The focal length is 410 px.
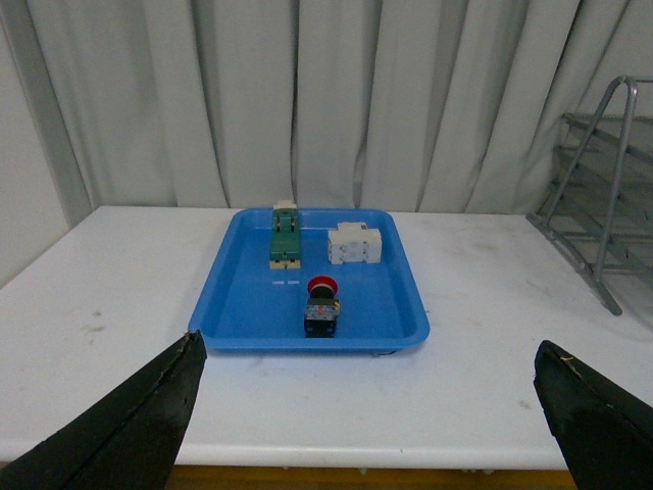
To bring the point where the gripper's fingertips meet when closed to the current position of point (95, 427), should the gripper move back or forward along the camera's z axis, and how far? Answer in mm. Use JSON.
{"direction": "back", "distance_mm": 35}

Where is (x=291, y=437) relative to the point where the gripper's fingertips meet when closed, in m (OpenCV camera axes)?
(-0.040, 0.145, 0.260)

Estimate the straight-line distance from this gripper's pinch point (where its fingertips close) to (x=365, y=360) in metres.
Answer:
0.357

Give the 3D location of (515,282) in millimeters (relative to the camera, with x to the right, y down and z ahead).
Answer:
(268, 44, 574)

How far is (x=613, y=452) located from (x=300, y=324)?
0.428 m

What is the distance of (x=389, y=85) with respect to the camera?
620 millimetres

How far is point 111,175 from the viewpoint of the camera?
2.364 ft

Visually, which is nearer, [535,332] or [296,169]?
[535,332]

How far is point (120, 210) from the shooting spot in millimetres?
758

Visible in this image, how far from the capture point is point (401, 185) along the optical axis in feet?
2.346

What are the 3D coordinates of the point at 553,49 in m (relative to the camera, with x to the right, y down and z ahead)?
(0.332, -0.294, 0.589)

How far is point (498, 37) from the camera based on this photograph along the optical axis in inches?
23.40

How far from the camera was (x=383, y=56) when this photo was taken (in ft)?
1.956

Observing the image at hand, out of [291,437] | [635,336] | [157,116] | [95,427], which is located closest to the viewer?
[95,427]

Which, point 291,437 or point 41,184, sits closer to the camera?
point 291,437

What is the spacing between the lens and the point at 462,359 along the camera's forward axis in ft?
1.465

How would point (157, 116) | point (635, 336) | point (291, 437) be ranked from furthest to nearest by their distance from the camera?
point (157, 116) → point (635, 336) → point (291, 437)

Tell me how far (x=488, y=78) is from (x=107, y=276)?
639mm

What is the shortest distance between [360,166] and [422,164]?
0.107 meters

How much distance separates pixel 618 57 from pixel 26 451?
86.7 centimetres

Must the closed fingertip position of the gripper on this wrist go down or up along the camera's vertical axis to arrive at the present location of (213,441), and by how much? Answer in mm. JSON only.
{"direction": "down", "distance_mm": 147}

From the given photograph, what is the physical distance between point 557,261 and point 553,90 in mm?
267

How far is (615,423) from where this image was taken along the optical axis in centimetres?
7.5

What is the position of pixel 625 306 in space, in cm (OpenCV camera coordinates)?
(39.3, 7.3, 52.9)

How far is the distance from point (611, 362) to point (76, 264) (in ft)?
2.331

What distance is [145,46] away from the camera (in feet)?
1.979

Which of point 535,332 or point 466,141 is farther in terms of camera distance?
point 466,141
